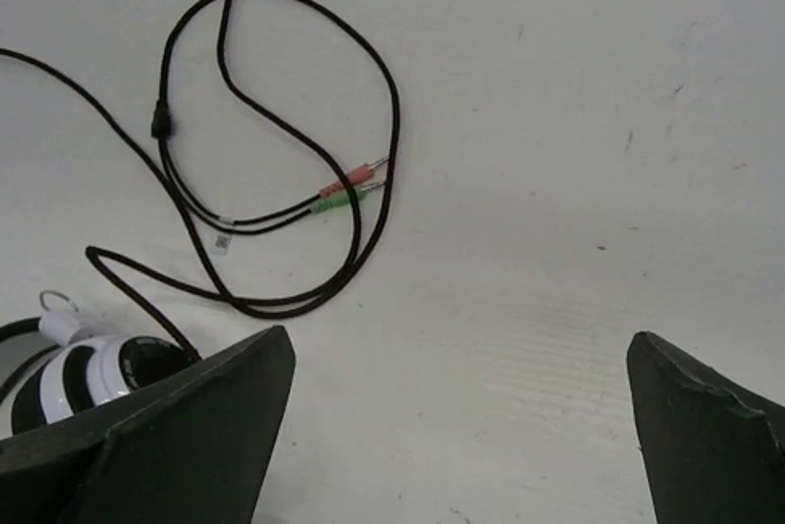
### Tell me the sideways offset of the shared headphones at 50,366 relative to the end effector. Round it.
19 centimetres to the left.

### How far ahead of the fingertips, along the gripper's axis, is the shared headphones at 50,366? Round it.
Roughly 7 centimetres.

